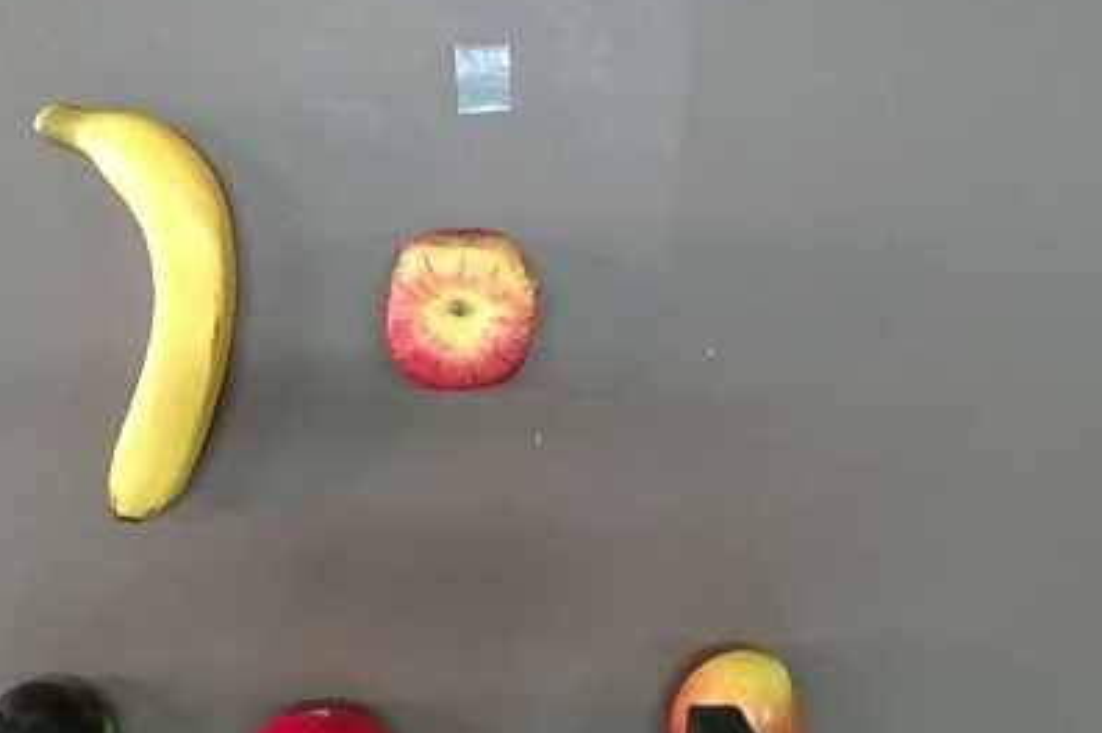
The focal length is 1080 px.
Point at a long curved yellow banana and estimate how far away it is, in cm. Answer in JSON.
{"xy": [154, 170], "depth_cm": 46.2}
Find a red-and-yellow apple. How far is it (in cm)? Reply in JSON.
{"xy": [748, 678], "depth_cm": 48.0}
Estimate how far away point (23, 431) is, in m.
0.509
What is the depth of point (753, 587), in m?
0.511
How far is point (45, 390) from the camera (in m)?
0.507
